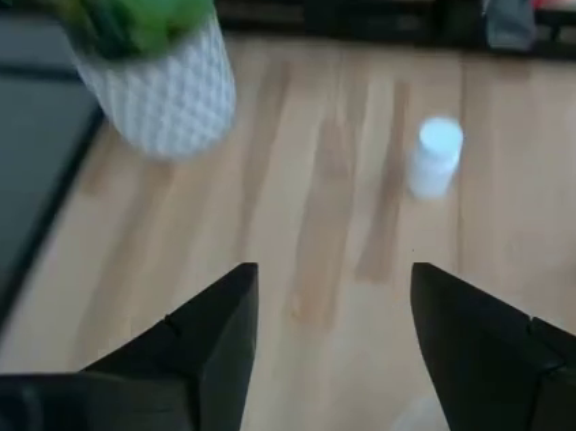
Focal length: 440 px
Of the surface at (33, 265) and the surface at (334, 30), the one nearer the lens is the surface at (33, 265).
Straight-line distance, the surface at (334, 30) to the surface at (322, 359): 14.4 inches.
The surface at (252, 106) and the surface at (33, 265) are 10.4 inches apart.
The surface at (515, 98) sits 17.9 inches from the camera.
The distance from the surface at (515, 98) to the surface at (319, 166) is 8.8 inches.
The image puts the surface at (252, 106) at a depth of 18.8 inches.
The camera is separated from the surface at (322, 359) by 13.8 inches.
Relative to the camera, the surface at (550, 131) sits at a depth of 17.0 inches.
